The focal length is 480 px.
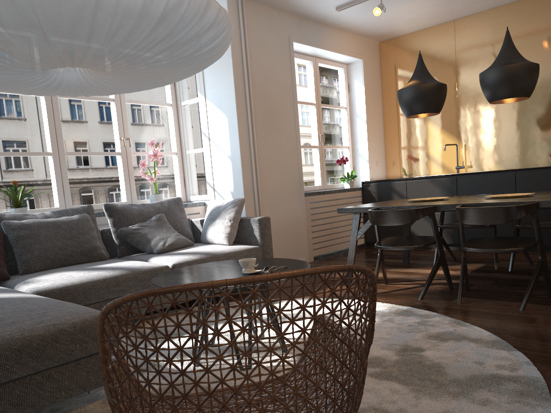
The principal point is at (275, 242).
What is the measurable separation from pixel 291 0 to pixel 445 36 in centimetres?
228

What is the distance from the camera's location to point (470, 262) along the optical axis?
4751 millimetres

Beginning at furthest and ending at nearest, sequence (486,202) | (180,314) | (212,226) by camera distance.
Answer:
(212,226)
(180,314)
(486,202)

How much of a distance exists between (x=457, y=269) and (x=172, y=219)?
2717 millimetres

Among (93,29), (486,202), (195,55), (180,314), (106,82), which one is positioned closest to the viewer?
(93,29)

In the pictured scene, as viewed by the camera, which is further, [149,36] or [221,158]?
[221,158]

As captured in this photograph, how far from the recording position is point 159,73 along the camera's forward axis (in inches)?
85.1

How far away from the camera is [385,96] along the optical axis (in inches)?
263

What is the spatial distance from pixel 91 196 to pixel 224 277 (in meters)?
51.9

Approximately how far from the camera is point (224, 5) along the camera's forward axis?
15.1 feet

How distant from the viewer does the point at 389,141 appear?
6.74m

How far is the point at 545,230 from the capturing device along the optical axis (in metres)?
4.92

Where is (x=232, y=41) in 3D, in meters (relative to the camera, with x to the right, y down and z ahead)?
(-0.42, -1.96, 4.64)

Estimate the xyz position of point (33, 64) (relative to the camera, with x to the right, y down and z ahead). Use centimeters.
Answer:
(-93, -69, 183)

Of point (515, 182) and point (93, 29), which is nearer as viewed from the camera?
point (93, 29)

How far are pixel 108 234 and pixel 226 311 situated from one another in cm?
217

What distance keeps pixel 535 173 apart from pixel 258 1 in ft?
11.0

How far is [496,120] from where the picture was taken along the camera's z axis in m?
5.74

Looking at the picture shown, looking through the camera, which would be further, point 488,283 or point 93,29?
point 488,283

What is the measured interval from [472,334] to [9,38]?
2.53 meters

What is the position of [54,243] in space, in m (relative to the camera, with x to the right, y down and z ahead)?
(-1.63, 0.01, 3.52)

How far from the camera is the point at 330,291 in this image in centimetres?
109

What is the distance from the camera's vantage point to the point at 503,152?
226 inches
